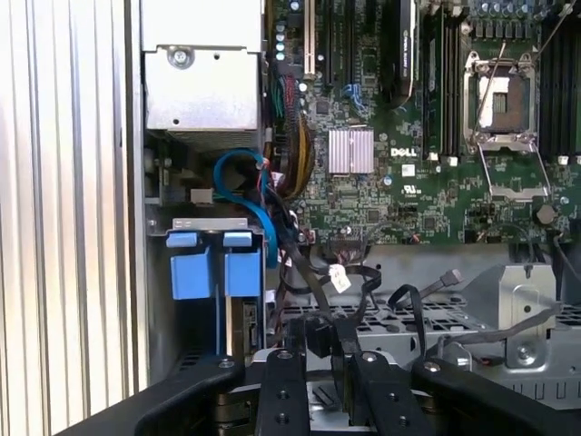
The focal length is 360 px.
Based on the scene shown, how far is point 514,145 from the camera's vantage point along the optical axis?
0.35m

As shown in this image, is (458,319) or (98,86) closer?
(458,319)

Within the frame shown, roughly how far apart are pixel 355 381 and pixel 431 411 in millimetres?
23

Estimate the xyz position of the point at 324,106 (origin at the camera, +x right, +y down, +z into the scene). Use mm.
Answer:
(32, -112, 347)

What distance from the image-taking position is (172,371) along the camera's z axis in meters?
0.26

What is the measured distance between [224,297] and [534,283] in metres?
0.24

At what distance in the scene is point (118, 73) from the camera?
361 mm

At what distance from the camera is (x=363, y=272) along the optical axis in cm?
36.5

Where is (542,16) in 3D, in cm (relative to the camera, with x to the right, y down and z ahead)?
(25.3, -20.7, 35.8)

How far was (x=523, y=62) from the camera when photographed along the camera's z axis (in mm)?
355

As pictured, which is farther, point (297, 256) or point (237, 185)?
point (237, 185)

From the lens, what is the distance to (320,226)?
0.35 m

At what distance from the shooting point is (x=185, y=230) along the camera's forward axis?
0.701 ft

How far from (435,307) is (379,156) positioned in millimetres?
159

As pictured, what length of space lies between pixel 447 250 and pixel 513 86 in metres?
0.18

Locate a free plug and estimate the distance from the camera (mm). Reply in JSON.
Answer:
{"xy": [447, 281], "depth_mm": 350}

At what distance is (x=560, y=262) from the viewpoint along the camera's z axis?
37.1cm

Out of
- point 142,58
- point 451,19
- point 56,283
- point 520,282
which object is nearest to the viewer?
point 142,58

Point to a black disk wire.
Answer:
[320,339]
